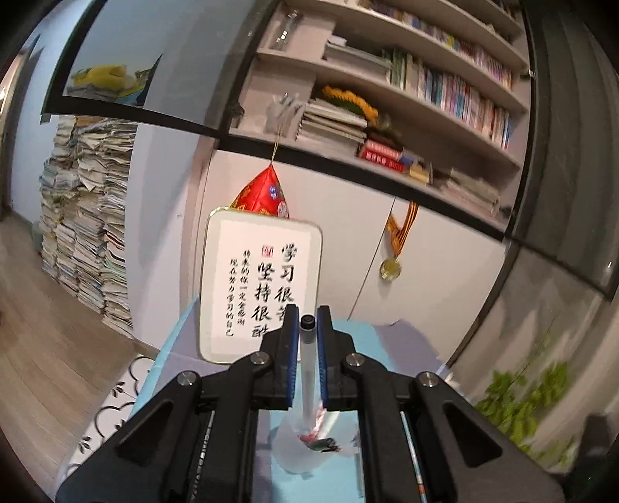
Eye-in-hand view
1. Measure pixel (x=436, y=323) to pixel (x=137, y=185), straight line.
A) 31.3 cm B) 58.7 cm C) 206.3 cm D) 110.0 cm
D
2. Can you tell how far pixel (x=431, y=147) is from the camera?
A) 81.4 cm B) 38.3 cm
A
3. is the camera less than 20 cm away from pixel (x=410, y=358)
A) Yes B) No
B
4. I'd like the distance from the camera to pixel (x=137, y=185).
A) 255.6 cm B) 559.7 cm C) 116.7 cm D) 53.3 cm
D
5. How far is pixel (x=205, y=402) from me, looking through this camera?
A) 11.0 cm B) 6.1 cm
B
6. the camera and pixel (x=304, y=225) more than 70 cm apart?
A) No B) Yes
A
